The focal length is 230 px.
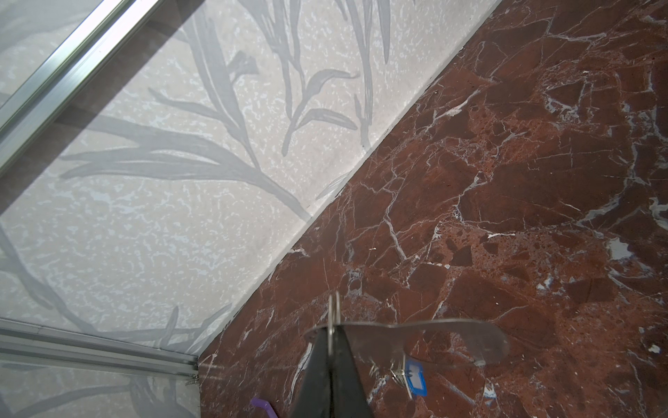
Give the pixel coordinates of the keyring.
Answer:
(451, 341)

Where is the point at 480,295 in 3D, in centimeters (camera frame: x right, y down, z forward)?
(16.6, 9.1, 26.2)

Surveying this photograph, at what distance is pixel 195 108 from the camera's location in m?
0.359

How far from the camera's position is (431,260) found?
0.313 metres

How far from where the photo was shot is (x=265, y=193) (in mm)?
465

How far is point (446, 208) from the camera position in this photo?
34.0cm

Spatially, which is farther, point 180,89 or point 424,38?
point 424,38

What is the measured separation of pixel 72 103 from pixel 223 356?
1.414ft

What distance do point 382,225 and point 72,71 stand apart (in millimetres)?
431

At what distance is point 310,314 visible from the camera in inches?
14.94

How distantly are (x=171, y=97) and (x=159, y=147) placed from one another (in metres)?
0.073

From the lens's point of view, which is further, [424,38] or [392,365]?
[424,38]

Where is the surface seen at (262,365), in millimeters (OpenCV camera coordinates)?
(-115, 239, 382)

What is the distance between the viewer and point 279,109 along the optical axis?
1.378 ft

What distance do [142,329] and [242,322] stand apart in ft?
0.595

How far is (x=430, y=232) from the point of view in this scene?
1.099 ft

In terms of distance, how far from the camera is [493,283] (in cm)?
26.1

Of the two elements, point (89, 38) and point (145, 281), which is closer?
point (89, 38)
